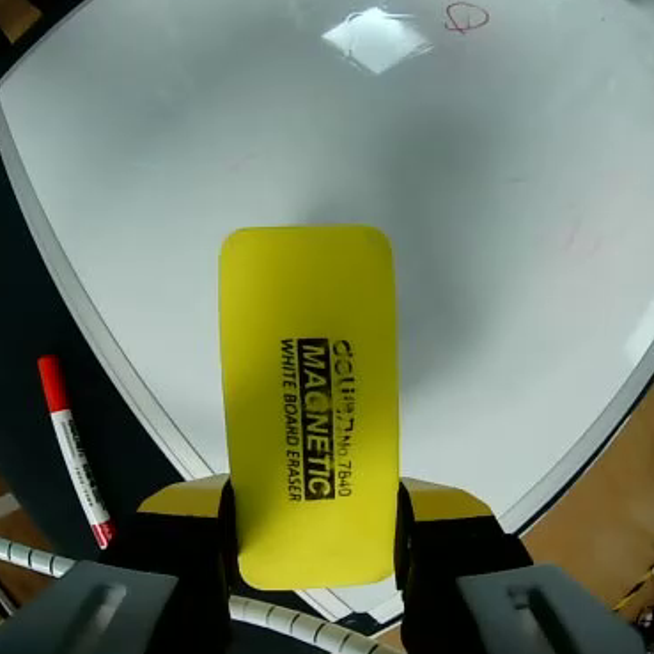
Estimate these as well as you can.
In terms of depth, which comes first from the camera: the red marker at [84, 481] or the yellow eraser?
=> yellow eraser
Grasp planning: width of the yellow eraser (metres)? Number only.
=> 0.043
